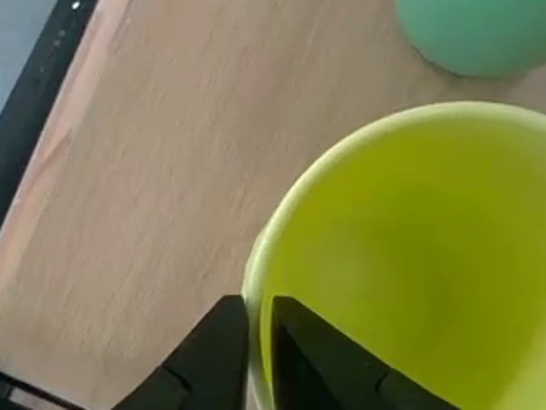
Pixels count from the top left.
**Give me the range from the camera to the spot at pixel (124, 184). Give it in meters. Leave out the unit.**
0.193

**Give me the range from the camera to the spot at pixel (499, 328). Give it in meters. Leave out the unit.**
0.150

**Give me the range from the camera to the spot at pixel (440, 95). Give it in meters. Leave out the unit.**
0.210

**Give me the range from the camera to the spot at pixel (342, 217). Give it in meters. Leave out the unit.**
0.149

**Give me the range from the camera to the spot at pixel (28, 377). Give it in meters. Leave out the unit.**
0.186

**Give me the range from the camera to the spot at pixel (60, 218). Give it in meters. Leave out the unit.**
0.192

